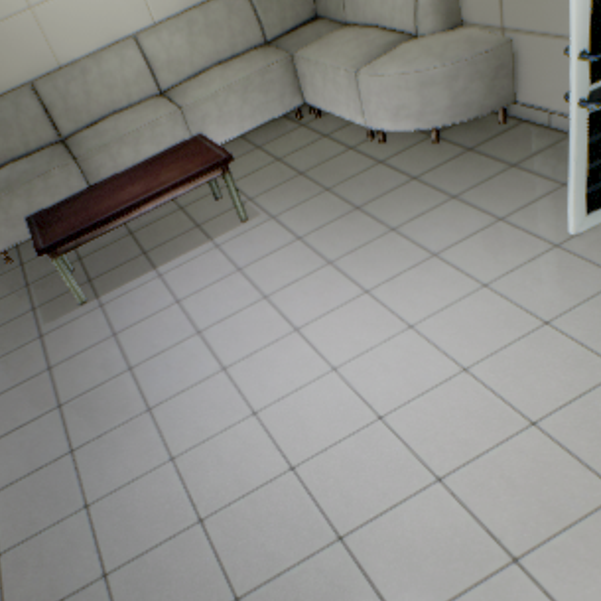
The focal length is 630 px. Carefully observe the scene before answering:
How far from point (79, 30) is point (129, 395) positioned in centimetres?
414

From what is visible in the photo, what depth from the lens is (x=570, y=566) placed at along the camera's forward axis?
7.05 ft

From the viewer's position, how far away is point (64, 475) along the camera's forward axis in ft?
11.1

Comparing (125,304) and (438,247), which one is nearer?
(438,247)

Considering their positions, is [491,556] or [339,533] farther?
[339,533]

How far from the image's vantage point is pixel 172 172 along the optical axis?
5108 mm

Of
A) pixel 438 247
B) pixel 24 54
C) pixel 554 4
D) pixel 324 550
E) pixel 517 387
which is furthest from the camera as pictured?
pixel 24 54

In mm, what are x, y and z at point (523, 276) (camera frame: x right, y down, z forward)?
(1252, -98, 3652)

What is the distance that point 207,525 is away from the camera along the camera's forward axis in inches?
110

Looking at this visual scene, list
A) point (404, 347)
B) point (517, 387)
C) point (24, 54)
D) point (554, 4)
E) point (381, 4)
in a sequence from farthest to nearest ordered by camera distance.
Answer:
1. point (24, 54)
2. point (381, 4)
3. point (554, 4)
4. point (404, 347)
5. point (517, 387)

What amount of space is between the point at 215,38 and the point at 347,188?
2529 mm

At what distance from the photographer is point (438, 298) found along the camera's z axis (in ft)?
12.2

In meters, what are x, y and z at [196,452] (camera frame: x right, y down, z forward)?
(-0.55, 0.81, 3.23)

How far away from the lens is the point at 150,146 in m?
6.24

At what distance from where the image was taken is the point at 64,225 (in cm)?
491

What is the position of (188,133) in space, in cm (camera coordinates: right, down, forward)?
(-105, -148, 635)

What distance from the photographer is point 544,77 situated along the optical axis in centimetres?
494

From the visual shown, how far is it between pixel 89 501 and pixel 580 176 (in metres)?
3.16

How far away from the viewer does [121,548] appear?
2.82 metres

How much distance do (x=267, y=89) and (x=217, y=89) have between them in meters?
0.48

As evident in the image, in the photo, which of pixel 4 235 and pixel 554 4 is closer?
pixel 554 4

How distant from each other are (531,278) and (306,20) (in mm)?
4508

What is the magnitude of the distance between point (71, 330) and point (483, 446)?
3220mm
